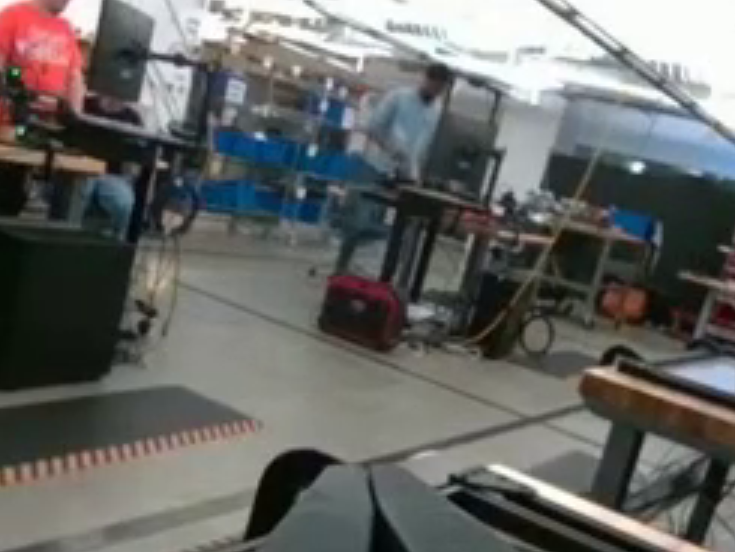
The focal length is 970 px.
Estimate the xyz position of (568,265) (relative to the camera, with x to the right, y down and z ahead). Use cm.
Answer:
(123.8, -5.6, 620.7)

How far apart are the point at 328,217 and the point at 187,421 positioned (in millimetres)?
3024

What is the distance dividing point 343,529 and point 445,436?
4.252 metres

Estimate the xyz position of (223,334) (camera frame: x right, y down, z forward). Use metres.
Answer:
(-0.772, 0.314, 5.124)

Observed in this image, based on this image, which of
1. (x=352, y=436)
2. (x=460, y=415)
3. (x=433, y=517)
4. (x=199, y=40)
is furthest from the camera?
(x=199, y=40)

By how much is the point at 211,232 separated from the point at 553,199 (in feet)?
7.662

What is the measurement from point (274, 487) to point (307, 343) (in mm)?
4651

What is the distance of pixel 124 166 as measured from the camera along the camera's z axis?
14.929 ft

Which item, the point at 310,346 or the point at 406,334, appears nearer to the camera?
the point at 310,346

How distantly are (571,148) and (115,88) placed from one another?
289.5 centimetres

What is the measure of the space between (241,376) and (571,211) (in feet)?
8.405

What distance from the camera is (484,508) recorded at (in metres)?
0.817

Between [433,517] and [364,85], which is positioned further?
[364,85]

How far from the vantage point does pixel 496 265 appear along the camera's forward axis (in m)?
6.328

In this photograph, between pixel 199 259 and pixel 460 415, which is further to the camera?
pixel 199 259

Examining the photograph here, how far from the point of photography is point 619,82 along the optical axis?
593.2 centimetres

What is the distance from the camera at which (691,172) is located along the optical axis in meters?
5.956

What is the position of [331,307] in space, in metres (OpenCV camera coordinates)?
(-0.235, 0.202, 6.066)

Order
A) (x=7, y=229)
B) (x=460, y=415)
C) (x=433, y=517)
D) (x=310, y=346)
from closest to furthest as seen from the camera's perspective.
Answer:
(x=433, y=517) < (x=7, y=229) < (x=460, y=415) < (x=310, y=346)

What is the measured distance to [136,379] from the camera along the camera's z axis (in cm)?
402.5

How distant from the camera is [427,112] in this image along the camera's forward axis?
6.081m

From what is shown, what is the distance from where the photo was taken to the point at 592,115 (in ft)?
19.948

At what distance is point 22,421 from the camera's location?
3.214 metres
